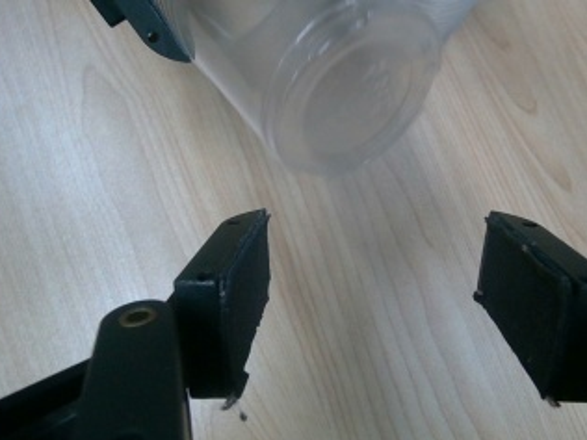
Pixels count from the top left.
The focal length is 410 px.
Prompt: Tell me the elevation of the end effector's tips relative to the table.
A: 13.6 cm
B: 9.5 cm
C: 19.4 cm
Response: B

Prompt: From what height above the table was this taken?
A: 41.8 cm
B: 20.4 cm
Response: B

